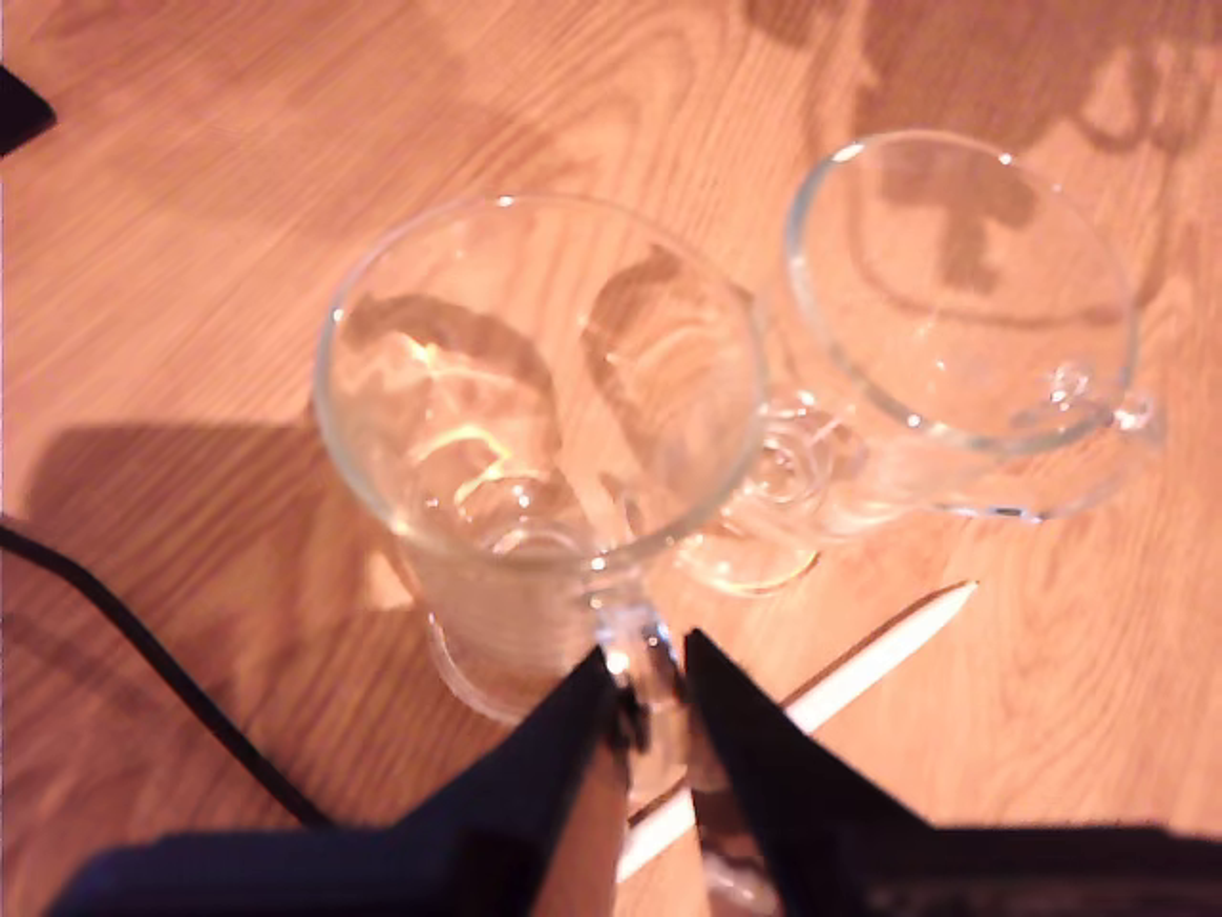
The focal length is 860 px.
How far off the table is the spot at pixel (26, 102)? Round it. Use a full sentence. The spot at pixel (26, 102) is 0 cm above the table.
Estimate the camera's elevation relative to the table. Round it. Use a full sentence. The lens's height over the table is 22 cm.
